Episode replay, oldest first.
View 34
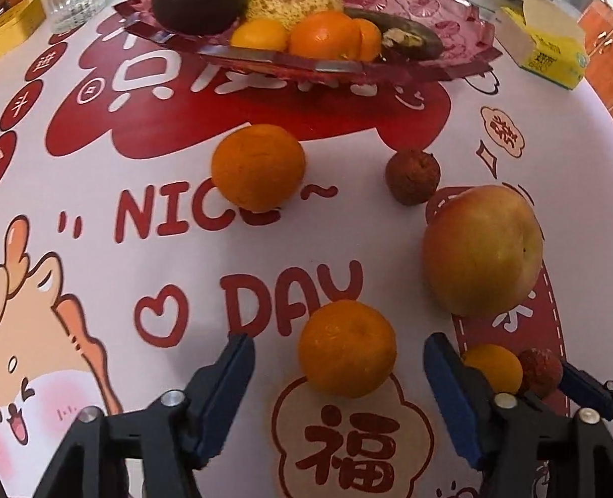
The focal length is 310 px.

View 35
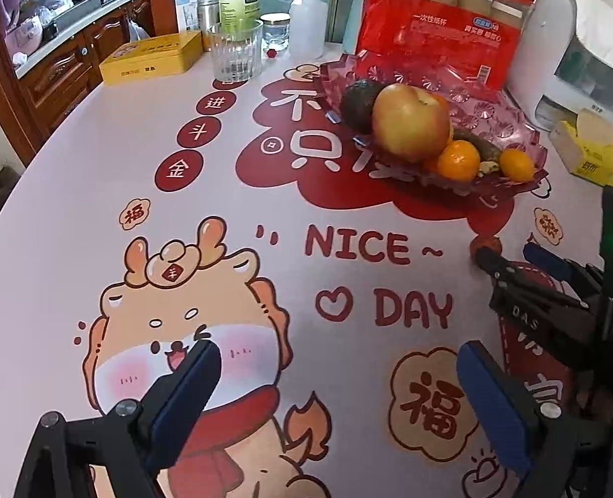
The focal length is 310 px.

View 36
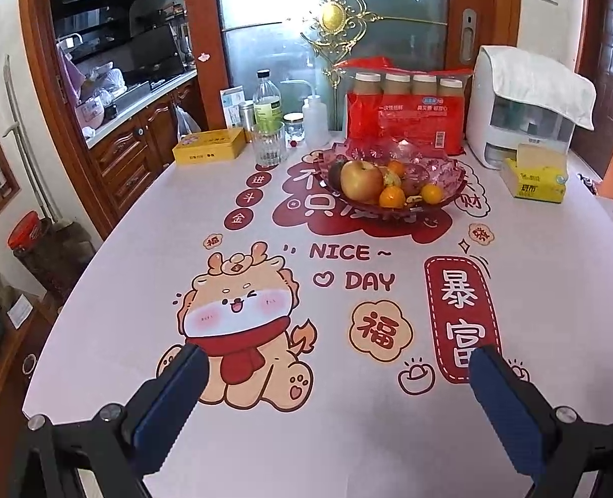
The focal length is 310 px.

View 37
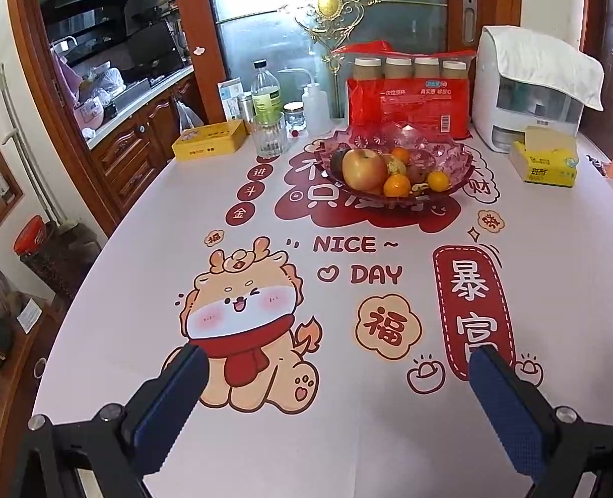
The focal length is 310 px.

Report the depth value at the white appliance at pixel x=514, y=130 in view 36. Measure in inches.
21.1
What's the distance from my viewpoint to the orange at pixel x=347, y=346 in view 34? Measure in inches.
4.3
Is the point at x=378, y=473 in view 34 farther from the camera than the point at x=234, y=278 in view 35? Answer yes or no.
No.
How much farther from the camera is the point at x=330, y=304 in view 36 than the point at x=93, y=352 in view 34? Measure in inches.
11.3
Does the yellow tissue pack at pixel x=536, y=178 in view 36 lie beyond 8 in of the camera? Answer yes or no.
Yes.
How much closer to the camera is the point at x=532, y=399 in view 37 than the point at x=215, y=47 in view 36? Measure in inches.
24.9
